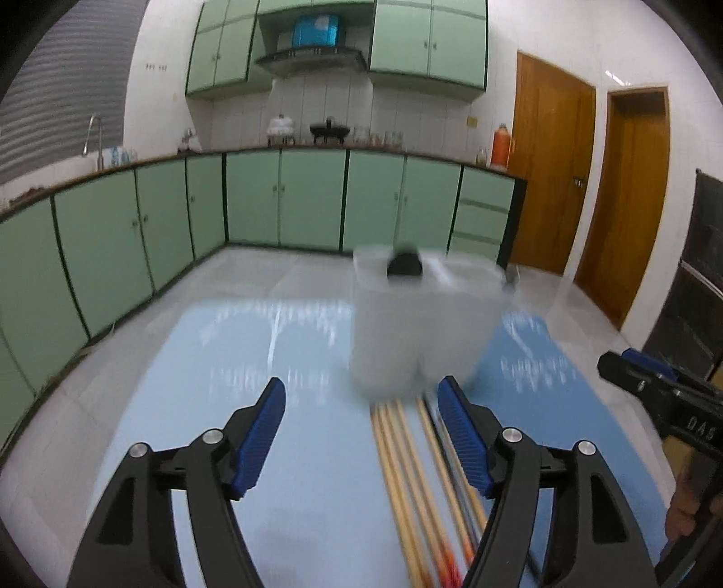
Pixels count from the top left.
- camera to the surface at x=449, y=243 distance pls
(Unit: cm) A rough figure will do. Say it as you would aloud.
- one hundred eighty centimetres
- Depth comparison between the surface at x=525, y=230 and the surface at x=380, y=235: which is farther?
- the surface at x=525, y=230
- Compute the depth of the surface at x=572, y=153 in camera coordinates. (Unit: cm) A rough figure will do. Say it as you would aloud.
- one hundred sixty-six centimetres
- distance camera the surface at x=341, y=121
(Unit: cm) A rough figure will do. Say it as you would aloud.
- one hundred ninety-one centimetres
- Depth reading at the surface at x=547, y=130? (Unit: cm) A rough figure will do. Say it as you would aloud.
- one hundred sixty-two centimetres
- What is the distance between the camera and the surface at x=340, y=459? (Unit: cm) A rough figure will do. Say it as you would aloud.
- twenty centimetres
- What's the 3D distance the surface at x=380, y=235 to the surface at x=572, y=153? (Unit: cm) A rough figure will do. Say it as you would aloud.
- two hundred one centimetres
